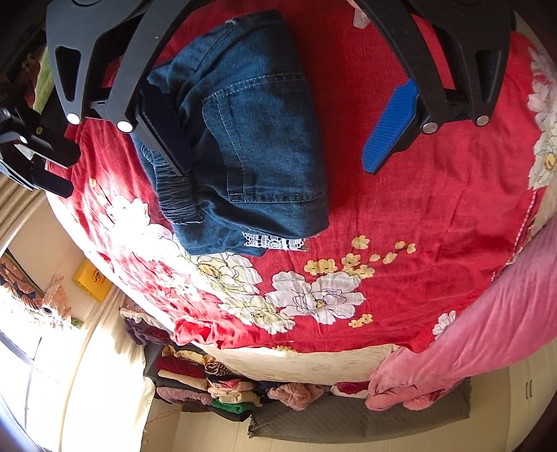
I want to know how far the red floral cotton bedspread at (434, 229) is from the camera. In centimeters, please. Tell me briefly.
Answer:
Its depth is about 22 centimetres.
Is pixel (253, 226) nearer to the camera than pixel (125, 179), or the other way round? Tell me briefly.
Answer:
The closer one is pixel (253, 226).
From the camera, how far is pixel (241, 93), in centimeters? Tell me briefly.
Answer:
Close to 12 centimetres.
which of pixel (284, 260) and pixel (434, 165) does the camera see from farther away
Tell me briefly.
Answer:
Pixel (284, 260), I'd say.
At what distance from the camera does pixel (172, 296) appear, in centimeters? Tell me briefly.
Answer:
That's 44 centimetres.
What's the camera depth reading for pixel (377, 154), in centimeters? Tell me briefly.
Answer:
It's about 9 centimetres away.
